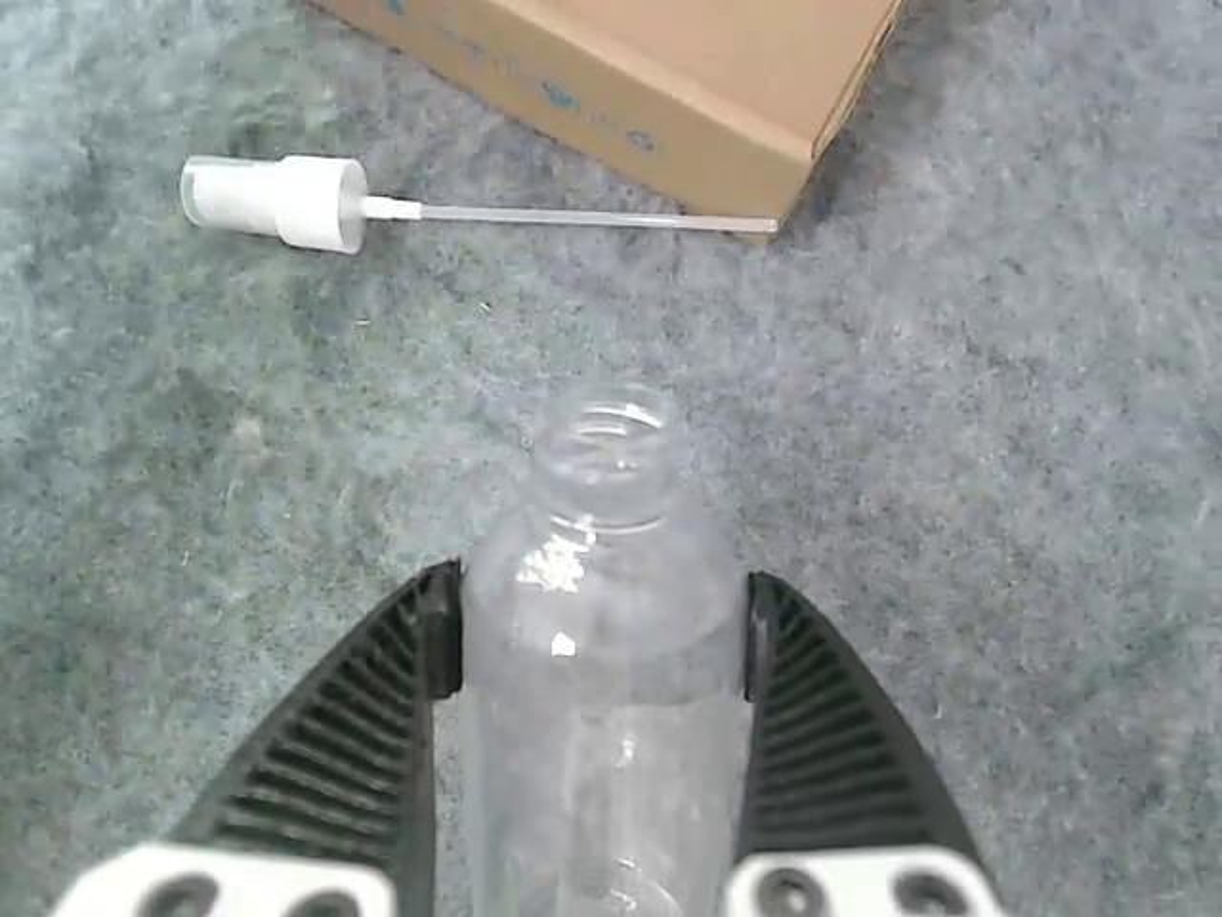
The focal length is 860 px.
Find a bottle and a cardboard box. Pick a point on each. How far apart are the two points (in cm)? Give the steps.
Bottle: at (604, 597), depth ≈ 13.1 cm
Cardboard box: at (711, 100), depth ≈ 18.3 cm
Offset across the image ≈ 10.0 cm
Depth offset = 18.3 - 13.1 = 5.2 cm
Straight-line distance = √(offset across the image² + depth offset²) = √(10.0² + 5.2²) = 11.3 cm
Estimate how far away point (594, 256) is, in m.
0.238
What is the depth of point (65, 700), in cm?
21.9
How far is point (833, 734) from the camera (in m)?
0.099
